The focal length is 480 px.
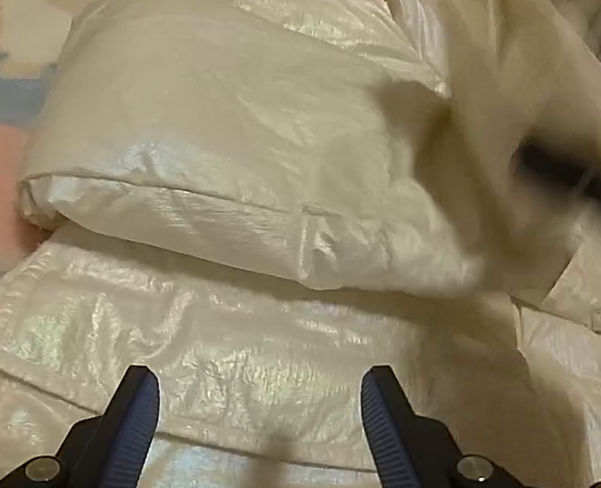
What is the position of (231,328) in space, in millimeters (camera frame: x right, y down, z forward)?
(-30, 37, 209)

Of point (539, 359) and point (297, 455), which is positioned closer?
point (297, 455)

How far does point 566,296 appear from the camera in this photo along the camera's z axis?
0.994 feet

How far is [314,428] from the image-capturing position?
19.8cm

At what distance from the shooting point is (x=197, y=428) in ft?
0.593

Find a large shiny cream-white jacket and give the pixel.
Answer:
[244,128]

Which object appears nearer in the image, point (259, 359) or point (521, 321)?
point (259, 359)

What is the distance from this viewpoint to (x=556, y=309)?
1.004 feet

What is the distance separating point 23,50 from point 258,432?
1.026 feet

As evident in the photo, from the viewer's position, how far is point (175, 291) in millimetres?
208

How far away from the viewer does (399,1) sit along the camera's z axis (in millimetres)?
429

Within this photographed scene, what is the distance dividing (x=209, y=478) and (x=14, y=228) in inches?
6.27

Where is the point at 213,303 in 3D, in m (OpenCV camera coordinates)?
(-0.039, 0.026, 0.212)

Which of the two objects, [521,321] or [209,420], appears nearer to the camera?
[209,420]

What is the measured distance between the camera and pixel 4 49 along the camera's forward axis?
0.294 meters

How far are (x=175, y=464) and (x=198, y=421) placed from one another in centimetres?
2.0

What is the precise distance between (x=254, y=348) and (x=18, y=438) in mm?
107

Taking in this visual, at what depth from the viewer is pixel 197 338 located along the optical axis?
0.657 ft
